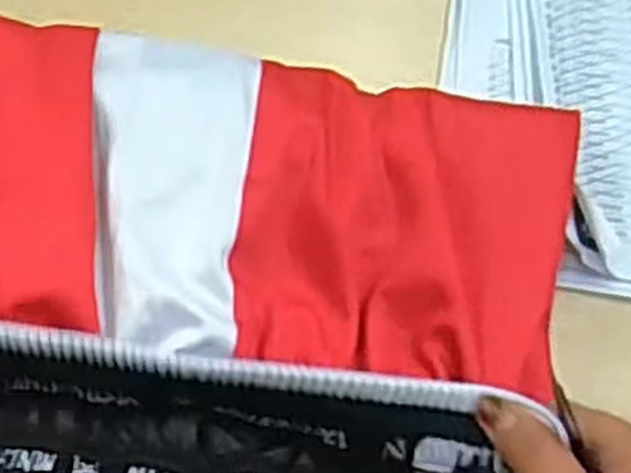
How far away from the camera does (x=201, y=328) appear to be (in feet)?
1.241

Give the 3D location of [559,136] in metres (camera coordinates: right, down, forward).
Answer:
(0.108, -0.044, 0.462)

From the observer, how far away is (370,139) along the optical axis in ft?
1.416

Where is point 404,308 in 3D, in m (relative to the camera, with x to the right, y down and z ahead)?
(0.036, 0.032, 0.411)

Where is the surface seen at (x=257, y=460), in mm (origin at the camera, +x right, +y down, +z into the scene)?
(-25, 94, 375)

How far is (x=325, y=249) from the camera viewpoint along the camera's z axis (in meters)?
0.409

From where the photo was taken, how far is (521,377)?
405 mm

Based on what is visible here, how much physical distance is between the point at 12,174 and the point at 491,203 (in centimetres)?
21.4

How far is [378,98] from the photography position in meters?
0.448

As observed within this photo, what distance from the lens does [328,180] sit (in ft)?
1.367

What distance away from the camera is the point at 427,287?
1.347ft

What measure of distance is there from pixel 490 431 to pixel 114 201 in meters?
0.181

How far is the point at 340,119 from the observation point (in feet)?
1.414

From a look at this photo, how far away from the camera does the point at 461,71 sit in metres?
0.512
